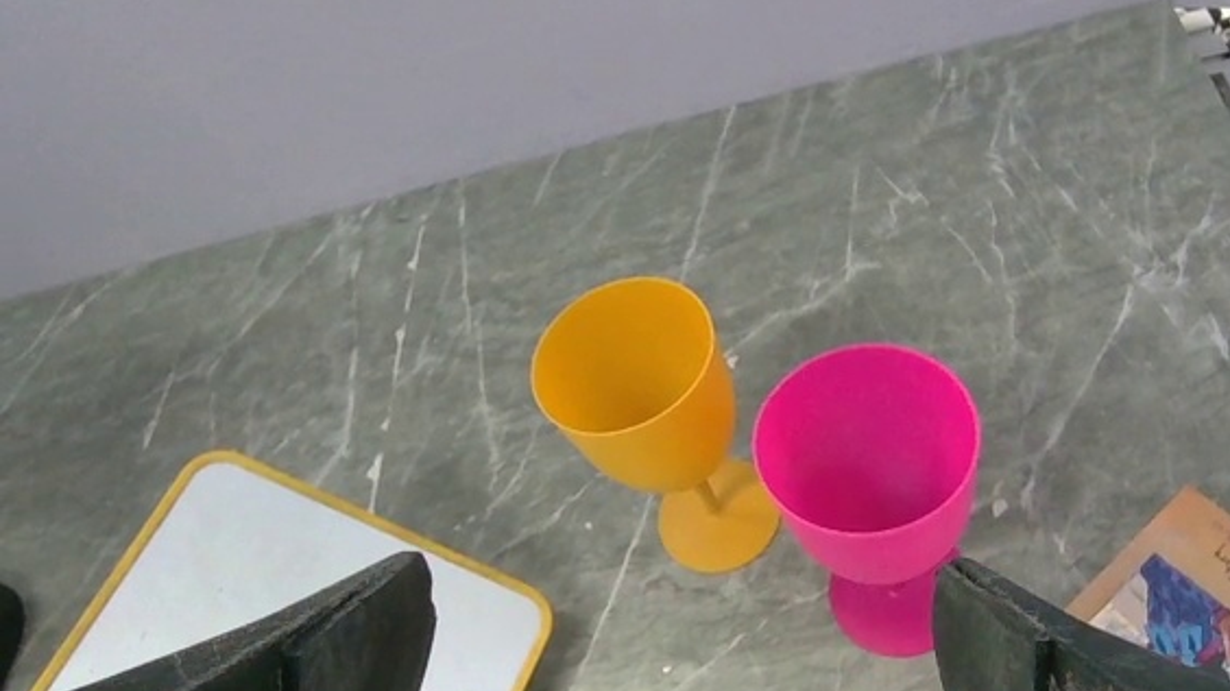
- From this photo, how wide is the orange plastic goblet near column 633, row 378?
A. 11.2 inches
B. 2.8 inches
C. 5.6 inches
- B
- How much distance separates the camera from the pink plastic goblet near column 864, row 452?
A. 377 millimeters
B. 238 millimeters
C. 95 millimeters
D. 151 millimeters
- A
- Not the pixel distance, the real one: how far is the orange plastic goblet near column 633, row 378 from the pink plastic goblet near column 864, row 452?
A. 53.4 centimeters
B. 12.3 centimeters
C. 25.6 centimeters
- B
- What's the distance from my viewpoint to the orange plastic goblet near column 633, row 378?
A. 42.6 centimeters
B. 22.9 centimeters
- A
